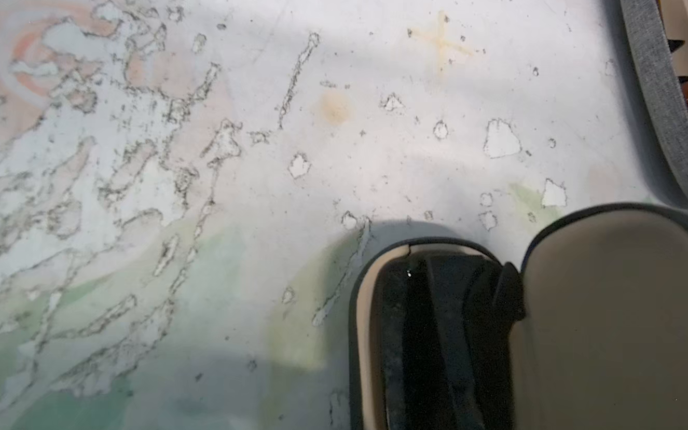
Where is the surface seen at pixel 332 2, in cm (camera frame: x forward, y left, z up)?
(14.5, 0.4, 7.8)

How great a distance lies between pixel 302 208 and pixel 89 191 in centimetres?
6.0

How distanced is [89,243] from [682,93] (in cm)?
25.1

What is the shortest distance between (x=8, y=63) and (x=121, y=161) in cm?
3.7

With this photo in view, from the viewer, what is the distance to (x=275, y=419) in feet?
0.336

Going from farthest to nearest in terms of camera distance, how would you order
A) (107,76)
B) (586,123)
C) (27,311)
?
1. (586,123)
2. (107,76)
3. (27,311)

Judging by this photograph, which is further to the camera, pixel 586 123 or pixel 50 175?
pixel 586 123

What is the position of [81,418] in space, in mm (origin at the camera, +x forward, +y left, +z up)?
(90, 67, -49)

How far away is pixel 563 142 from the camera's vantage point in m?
0.168

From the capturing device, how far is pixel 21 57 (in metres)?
0.108

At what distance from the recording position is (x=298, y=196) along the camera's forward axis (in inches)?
4.78

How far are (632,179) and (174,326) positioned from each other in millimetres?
221

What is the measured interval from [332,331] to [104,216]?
7.4 cm

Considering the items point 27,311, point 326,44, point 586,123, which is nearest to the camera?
point 27,311

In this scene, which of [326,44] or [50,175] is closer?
[50,175]

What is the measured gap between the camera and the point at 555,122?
0.556 feet

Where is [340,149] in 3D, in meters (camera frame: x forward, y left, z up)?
(0.131, 0.001, 0.022)

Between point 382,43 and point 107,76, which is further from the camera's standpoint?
point 382,43

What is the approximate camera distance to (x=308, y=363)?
0.109m

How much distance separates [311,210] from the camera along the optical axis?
12.2 centimetres

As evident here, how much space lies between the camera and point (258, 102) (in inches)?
4.94

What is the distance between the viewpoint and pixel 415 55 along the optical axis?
0.152m

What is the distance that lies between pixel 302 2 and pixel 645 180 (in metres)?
0.193
